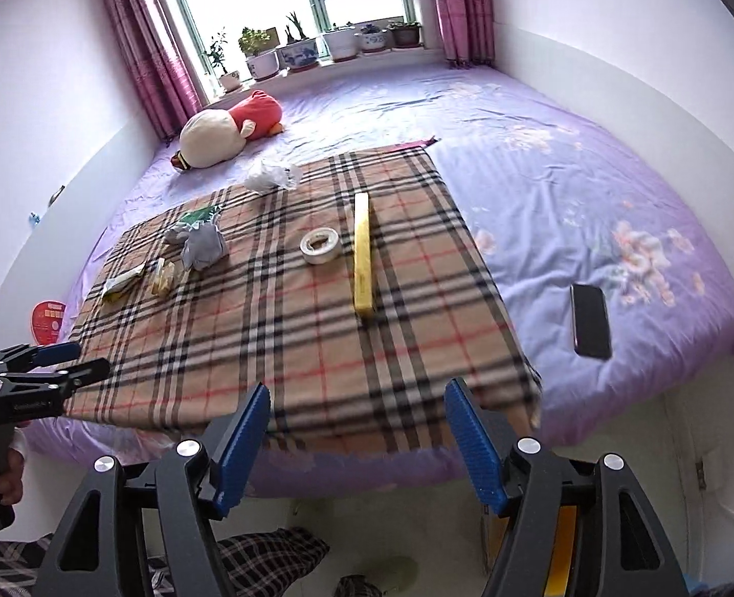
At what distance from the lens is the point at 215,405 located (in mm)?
220

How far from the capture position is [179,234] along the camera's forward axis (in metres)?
0.366

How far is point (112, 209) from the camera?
1089 millimetres

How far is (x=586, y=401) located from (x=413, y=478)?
12.06 inches

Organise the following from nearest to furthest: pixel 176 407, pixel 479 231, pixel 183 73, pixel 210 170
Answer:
pixel 176 407 → pixel 479 231 → pixel 210 170 → pixel 183 73

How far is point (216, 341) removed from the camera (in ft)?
0.855

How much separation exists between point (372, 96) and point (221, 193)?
1242 mm

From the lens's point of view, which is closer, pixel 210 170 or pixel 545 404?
pixel 545 404

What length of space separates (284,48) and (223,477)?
1997 millimetres

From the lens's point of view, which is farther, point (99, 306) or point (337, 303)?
point (99, 306)

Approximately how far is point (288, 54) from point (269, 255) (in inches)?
68.96

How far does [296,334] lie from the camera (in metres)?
0.249

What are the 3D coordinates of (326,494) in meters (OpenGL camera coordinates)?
(-0.068, -0.340, -0.467)

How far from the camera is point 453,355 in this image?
21.2cm

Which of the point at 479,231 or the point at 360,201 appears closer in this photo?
the point at 360,201

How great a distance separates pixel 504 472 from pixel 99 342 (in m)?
0.447

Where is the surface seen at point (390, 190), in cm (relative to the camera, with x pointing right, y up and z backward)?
(2.8, 12.6, -35.3)

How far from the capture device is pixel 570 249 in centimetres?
57.3

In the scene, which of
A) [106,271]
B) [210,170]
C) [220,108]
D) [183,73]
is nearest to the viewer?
[106,271]

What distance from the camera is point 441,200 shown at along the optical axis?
0.323 meters

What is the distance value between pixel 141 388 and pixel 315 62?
194.0 cm

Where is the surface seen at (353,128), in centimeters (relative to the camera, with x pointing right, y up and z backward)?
(-5.1, 66.7, -111.2)

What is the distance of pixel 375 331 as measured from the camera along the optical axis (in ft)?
0.780
